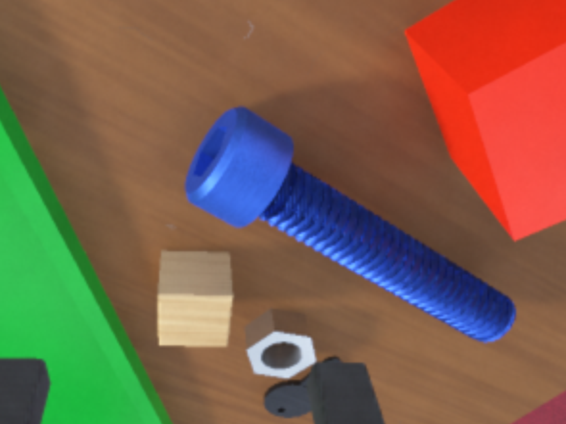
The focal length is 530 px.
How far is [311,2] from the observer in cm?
15.4

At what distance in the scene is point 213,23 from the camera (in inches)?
6.01

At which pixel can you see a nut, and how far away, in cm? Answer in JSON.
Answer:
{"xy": [283, 353], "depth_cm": 22.3}

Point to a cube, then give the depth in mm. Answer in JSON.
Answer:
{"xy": [194, 298], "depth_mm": 173}

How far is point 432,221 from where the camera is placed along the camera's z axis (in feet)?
0.66

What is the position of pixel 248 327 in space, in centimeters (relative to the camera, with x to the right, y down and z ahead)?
(-1.5, 4.8, 21.6)

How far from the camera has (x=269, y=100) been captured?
167 millimetres

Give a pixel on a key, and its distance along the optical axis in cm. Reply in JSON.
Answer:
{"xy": [290, 396], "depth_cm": 24.3}

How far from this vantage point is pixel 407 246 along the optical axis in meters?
0.18

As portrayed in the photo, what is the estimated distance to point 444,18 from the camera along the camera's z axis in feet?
0.51

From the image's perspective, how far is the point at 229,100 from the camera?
0.541 feet

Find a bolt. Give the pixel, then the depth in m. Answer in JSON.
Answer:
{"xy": [334, 223], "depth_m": 0.166}

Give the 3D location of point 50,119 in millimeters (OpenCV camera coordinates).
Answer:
(-72, -28, 159)

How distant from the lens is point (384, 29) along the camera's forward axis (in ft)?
0.53
